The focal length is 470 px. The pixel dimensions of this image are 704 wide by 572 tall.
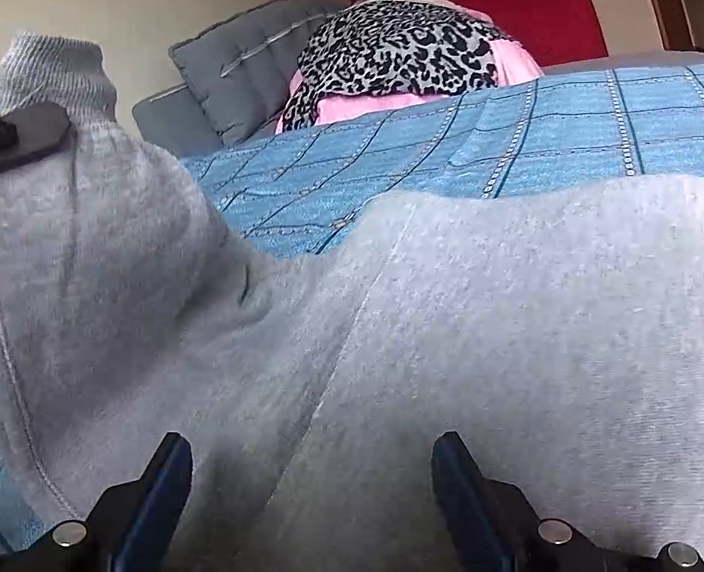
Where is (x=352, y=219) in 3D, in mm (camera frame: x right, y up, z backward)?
(1, 62, -430)

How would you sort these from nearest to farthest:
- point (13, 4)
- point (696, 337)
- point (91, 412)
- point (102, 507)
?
point (102, 507) → point (696, 337) → point (91, 412) → point (13, 4)

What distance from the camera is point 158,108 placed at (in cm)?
138.5

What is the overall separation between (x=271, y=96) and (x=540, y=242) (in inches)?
66.04

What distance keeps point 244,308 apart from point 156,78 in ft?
5.402

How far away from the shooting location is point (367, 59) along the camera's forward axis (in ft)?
3.708

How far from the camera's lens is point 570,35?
108.19 inches

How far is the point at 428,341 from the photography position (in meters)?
0.166

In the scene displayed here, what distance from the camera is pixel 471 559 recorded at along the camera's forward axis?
0.255 ft

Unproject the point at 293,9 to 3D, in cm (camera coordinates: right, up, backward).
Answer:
(-25.5, 136.7, -198.5)

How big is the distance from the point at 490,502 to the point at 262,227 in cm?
45.0

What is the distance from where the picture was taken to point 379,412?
0.485 ft

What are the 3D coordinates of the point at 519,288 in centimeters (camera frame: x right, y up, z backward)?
(6.5, 0.0, -17.1)

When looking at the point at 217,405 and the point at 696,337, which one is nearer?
the point at 696,337

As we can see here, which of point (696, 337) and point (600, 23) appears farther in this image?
point (600, 23)

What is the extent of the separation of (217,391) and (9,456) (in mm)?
80

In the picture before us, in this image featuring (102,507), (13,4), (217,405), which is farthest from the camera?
(13,4)

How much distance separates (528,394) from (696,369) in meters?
0.055

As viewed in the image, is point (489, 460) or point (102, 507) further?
point (489, 460)

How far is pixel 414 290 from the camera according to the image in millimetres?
188

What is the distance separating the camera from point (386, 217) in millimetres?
227

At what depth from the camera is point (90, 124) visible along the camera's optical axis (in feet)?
0.483

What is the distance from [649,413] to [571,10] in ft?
11.815
